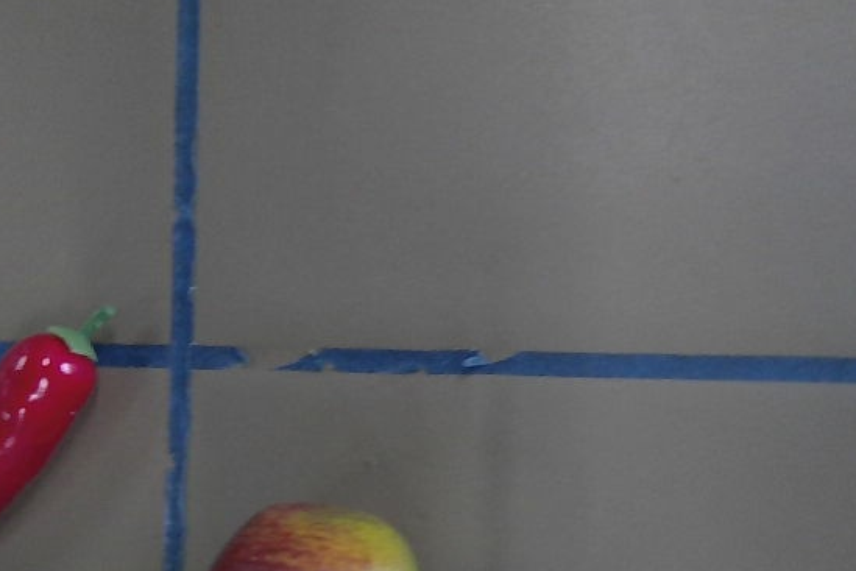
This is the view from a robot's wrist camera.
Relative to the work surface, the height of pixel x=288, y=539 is 3.4 centimetres.
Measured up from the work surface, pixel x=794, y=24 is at 0.0 centimetres.
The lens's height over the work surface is 27.7 centimetres.
